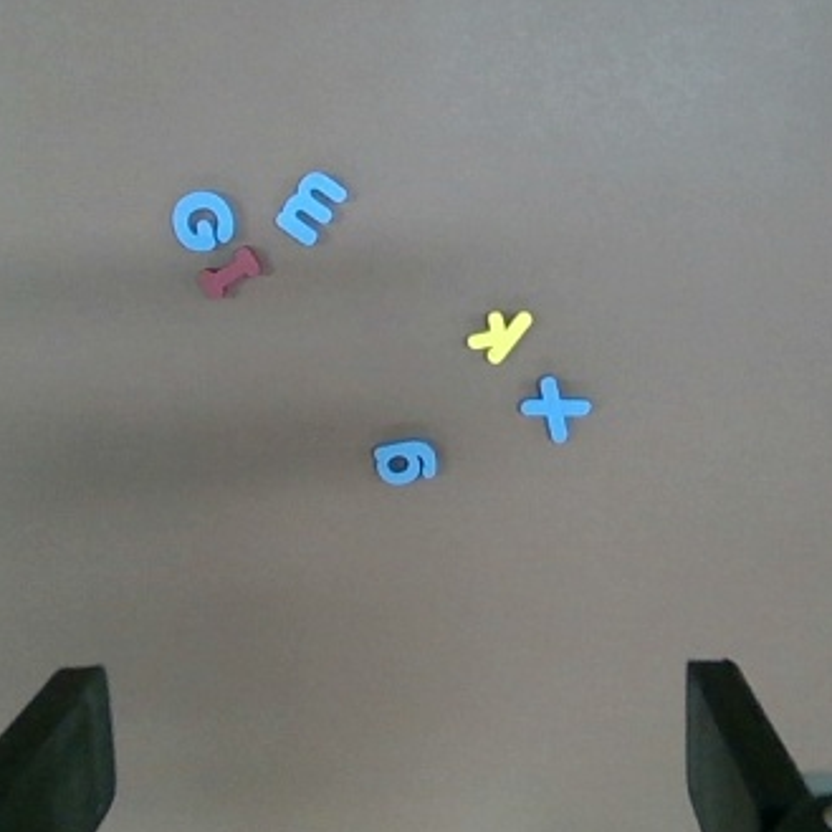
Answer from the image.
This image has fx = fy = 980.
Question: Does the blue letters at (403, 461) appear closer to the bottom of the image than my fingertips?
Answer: No.

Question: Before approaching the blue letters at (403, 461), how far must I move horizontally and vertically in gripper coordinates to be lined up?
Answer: It's 2 cm left and 6 cm down in the gripper's frame.

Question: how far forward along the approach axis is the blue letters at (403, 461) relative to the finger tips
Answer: That'd be 38 cm.

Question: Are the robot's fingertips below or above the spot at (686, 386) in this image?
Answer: In the image, the robot's fingertips are below the spot at (686, 386).

